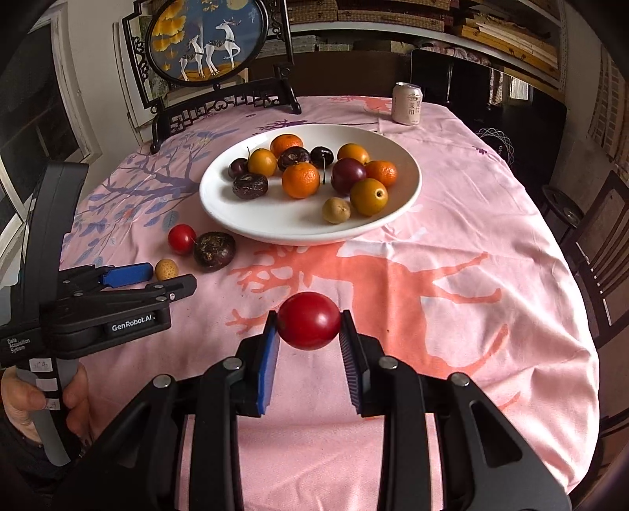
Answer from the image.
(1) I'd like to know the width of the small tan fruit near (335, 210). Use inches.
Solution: 1.0 inches
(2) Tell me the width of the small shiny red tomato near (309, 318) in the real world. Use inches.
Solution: 1.1 inches
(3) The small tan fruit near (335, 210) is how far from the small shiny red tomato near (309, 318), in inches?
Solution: 5.2 inches
